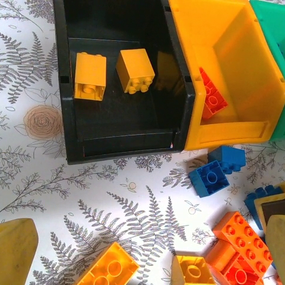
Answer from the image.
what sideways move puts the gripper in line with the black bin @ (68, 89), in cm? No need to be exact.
Left by 6 cm.
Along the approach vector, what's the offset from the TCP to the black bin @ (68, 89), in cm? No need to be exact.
11 cm.
